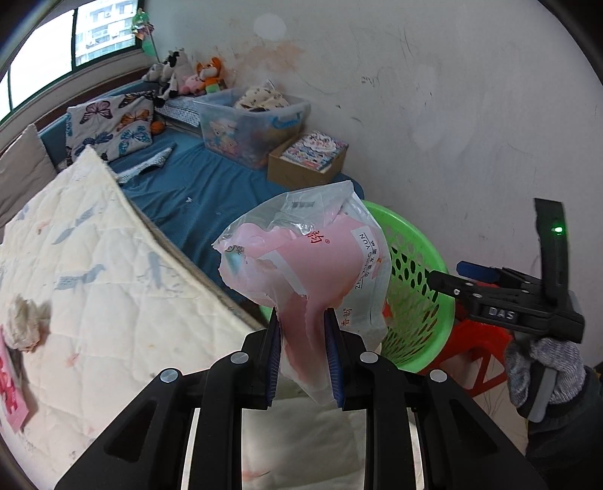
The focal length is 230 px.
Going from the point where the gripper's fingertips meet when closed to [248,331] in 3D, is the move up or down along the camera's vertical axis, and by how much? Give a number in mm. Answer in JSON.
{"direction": "down", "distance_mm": 25}

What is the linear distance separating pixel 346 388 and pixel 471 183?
85.9 cm

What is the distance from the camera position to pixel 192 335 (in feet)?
0.55

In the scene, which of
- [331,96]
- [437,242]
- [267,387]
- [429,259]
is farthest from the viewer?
[437,242]

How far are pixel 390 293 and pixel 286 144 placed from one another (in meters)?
0.68

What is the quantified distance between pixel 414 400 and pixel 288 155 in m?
0.86

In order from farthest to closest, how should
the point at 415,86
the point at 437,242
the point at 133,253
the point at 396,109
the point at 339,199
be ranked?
the point at 437,242, the point at 396,109, the point at 415,86, the point at 133,253, the point at 339,199

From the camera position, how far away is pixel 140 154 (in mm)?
888

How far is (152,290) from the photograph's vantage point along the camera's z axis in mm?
182

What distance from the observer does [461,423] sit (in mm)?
43

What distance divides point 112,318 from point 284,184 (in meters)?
0.72

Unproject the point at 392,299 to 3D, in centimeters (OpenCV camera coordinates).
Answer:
(16.9, 7.8, 39.9)

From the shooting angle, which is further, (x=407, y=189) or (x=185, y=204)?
(x=407, y=189)

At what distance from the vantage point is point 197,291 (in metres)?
0.19

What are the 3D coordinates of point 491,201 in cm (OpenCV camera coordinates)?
(67.8, -19.8, 59.9)

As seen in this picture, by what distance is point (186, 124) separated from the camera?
3.250 feet

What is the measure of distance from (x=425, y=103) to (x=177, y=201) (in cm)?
90.2

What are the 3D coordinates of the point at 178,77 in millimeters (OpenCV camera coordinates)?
(-721, -1059, 921)

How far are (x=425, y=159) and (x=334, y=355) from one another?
83.4cm

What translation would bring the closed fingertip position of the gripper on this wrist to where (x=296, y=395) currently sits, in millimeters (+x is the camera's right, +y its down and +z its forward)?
(-3, 68, 20)

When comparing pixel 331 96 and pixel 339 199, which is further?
pixel 331 96

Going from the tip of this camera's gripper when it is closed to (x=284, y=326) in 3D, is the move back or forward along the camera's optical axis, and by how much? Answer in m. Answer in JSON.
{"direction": "back", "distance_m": 0.021}

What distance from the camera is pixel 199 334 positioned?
0.550 feet

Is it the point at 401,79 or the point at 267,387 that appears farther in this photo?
the point at 401,79

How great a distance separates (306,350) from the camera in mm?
112

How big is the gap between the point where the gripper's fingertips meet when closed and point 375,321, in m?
0.05

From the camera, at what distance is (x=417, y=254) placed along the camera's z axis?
338mm
